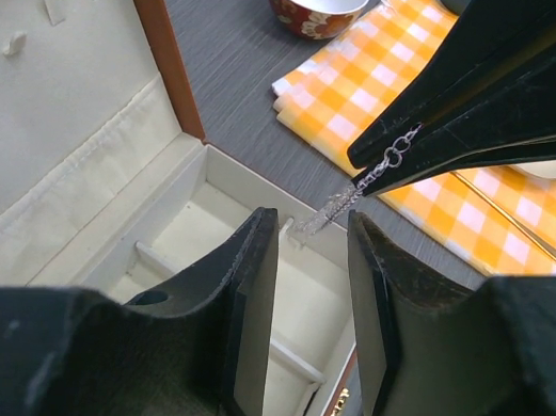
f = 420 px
[request] To move the wooden box near (105, 192) to the centre of the picture, should it be slid left or right?
[reply] right
[request] Would a sideways shift to the camera's left take the gripper away from or toward the lid near (79, 48)?
[reply] toward
